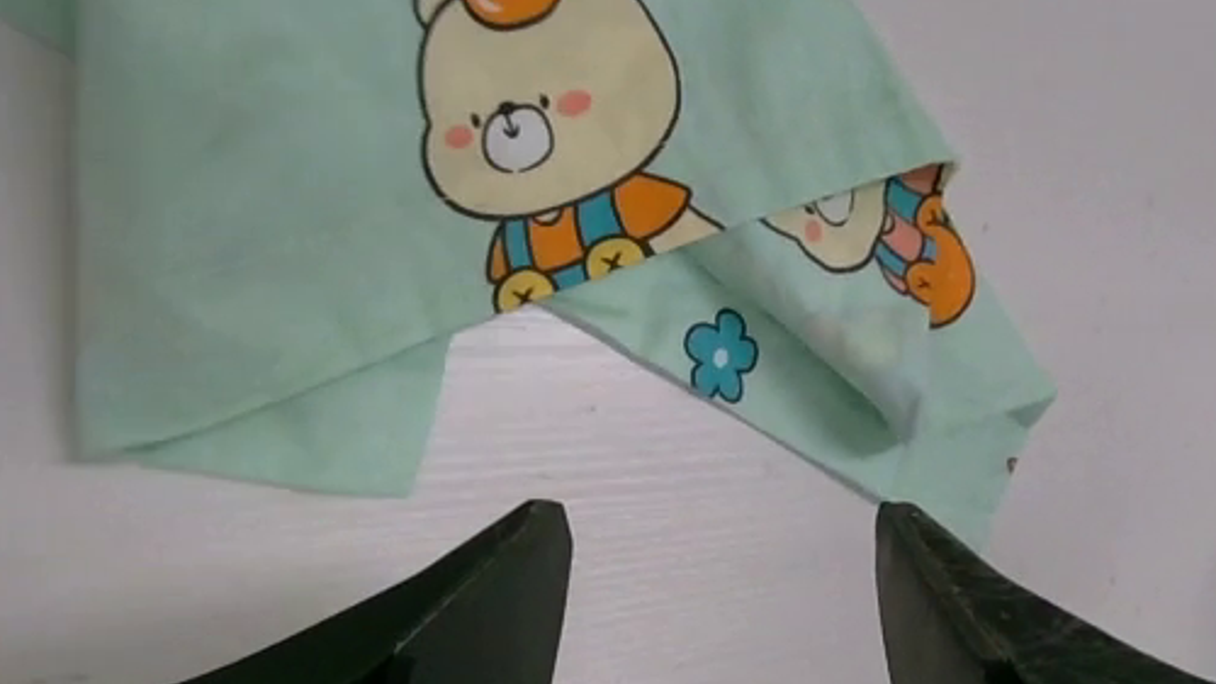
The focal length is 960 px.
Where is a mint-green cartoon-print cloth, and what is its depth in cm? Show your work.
Location: (431, 74)
Opposite edges: (76, 180), (944, 180)
Size in pixels = 944 - 76 = 868 px
True size: about 22.1 cm
Depth = focal length * true size / size in pixels = 960 * 22.1 / 868 = 24.4 cm
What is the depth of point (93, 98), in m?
0.192
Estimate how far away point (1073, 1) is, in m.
0.334
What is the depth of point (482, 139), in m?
0.229
